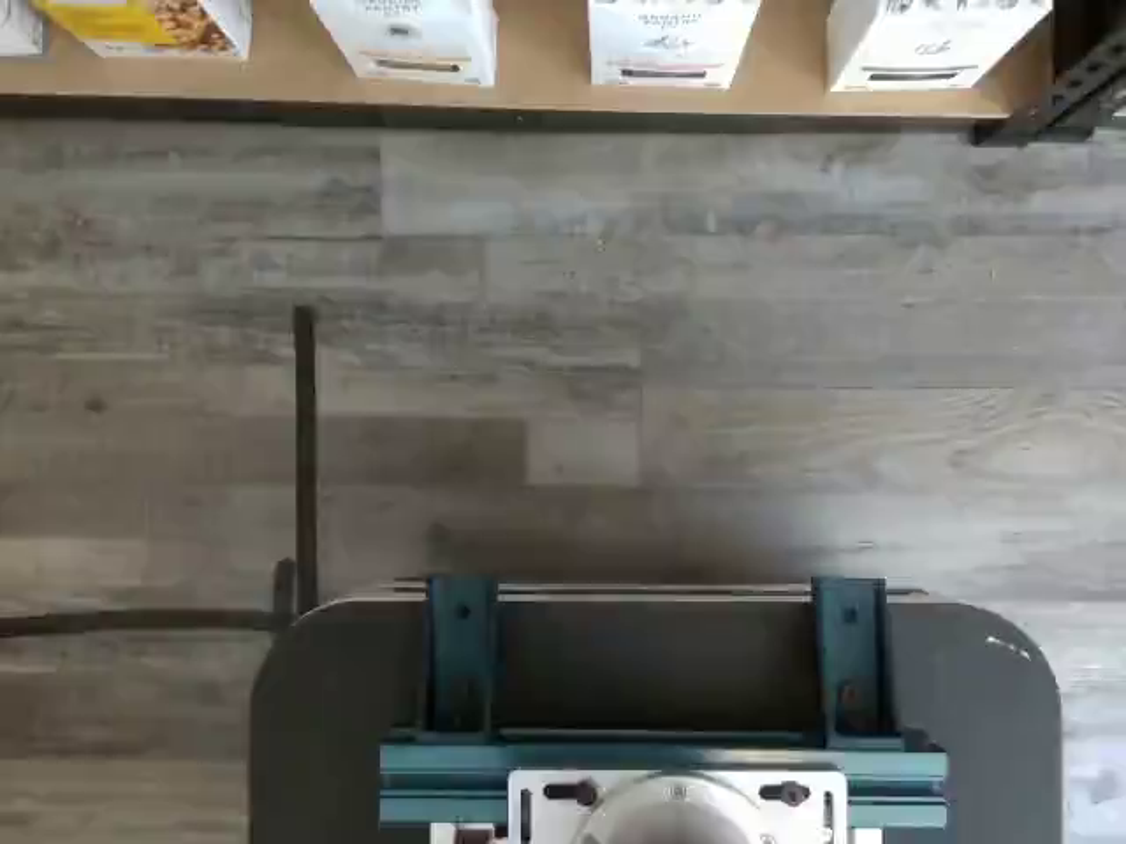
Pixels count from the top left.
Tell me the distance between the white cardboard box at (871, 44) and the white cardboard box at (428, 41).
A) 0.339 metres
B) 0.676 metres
A)
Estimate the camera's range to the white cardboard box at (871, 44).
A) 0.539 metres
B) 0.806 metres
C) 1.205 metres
B)
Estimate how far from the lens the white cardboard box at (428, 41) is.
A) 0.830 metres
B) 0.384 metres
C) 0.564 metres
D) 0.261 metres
A)
